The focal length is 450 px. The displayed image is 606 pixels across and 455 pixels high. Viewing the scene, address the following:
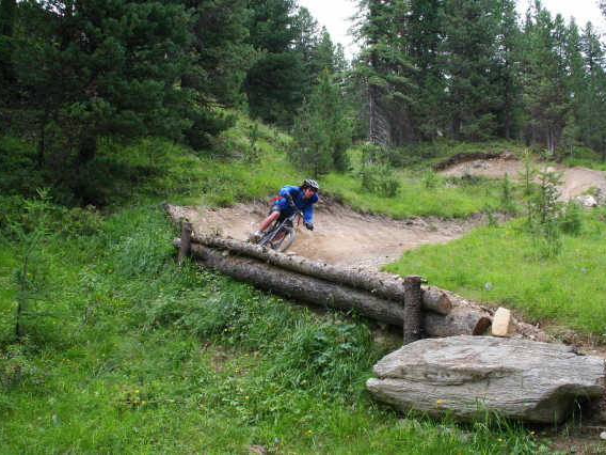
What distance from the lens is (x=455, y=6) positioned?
119 feet

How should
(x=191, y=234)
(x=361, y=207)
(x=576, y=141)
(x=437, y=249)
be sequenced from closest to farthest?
1. (x=191, y=234)
2. (x=437, y=249)
3. (x=361, y=207)
4. (x=576, y=141)

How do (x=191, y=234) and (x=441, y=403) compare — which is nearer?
(x=441, y=403)

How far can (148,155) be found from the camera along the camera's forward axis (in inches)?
542

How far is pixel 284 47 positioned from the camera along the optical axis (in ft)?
100

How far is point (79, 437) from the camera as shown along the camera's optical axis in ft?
13.7

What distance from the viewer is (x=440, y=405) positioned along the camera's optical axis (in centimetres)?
426

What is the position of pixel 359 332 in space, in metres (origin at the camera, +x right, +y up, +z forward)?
(0.72, -1.34, 5.68)

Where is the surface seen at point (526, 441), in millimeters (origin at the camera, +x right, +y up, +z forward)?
(1919, -1836, 3770)

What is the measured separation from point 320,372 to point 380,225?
35.5 feet

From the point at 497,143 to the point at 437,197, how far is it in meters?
18.9

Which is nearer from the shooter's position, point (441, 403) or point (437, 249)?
point (441, 403)

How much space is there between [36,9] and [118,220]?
5310 mm

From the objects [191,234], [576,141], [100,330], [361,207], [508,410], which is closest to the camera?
[508,410]

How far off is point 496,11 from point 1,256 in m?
43.7

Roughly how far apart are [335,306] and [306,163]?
472 inches

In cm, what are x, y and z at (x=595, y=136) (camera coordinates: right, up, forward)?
(2239, 697, 3341)

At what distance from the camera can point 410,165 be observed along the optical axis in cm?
3416

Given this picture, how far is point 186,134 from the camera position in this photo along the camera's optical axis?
1720 cm

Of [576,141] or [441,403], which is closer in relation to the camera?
[441,403]

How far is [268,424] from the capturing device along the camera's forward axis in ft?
15.1

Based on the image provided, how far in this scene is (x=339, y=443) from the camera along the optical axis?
4245 millimetres

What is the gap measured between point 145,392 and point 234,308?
2.09 meters
